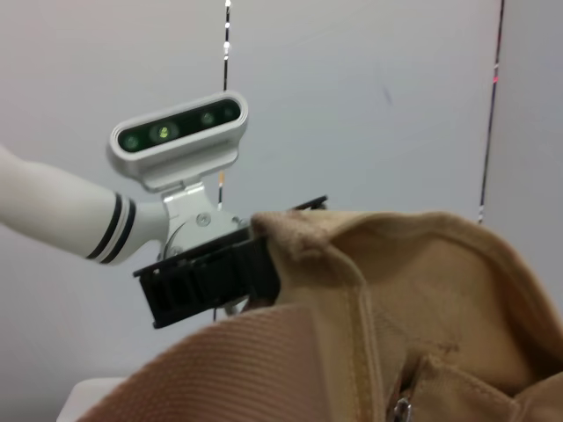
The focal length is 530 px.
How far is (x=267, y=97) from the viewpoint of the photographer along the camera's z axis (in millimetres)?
778

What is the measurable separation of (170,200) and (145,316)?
49.3cm

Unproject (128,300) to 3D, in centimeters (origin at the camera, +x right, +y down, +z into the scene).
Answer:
(-22.7, 12.6, 76.5)

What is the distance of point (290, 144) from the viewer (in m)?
0.794

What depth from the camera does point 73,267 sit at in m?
0.745

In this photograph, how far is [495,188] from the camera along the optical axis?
0.848 m

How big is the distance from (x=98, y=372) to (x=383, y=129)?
55.3 cm

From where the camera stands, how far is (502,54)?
82.5cm

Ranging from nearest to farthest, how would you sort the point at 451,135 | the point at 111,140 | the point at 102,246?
1. the point at 111,140
2. the point at 102,246
3. the point at 451,135

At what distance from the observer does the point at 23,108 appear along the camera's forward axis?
712mm

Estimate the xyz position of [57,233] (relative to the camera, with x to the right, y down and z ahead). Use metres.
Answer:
(-0.167, 0.015, 0.391)

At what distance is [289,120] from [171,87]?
174 mm

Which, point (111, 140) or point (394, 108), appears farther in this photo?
point (394, 108)

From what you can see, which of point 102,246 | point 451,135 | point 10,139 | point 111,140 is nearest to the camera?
point 111,140

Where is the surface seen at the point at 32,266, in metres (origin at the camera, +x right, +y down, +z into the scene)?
(-0.347, 0.075, 0.735)

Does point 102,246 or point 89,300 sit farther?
point 89,300

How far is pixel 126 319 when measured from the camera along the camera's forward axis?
76.8cm

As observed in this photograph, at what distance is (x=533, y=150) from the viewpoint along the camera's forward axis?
0.763m

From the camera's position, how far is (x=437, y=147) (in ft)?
2.763

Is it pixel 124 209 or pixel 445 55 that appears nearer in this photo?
pixel 124 209

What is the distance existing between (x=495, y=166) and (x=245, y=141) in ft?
1.301

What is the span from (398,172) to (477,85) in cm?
18.4

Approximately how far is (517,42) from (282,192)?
41.1 cm
